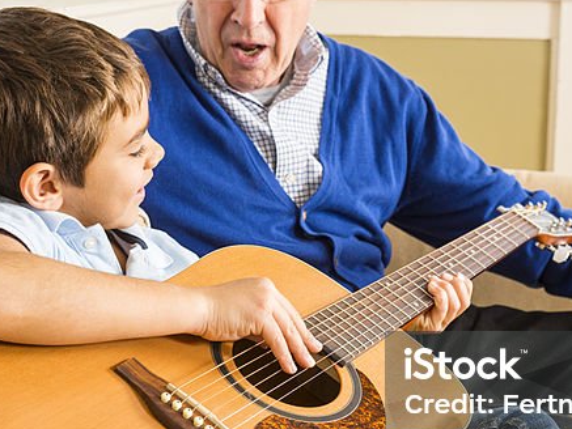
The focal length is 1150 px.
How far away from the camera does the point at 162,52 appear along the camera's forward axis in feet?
5.63

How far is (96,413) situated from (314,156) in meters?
0.76

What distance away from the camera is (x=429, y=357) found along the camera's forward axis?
132 centimetres

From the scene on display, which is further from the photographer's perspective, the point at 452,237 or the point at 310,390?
the point at 452,237

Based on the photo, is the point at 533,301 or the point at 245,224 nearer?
the point at 245,224

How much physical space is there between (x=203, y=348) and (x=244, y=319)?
51 mm

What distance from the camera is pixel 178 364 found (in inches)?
43.9

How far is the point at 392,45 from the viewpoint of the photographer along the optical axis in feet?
10.5

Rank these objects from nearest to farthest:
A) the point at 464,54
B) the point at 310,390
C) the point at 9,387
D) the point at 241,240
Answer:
the point at 9,387 → the point at 310,390 → the point at 241,240 → the point at 464,54

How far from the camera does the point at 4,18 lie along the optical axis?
1.20 m

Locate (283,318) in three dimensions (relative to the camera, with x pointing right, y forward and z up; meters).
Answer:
(0.00, 1.16, -0.11)

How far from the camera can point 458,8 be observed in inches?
123

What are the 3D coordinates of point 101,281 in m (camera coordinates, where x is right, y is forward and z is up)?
(-0.17, 1.08, -0.06)

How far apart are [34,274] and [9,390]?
0.35ft

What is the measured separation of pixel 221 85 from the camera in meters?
1.67

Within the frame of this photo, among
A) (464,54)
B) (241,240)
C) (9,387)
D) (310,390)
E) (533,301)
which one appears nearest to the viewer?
(9,387)

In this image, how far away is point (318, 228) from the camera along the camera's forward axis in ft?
5.49

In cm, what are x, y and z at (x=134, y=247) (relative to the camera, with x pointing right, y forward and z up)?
(-17, 131, -4)

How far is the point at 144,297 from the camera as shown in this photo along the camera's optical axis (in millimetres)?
1099

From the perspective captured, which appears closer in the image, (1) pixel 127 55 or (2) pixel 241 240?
(1) pixel 127 55

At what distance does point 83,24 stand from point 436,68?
205 centimetres

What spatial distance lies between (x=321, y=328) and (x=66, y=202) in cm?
31

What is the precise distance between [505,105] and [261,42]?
65.2 inches
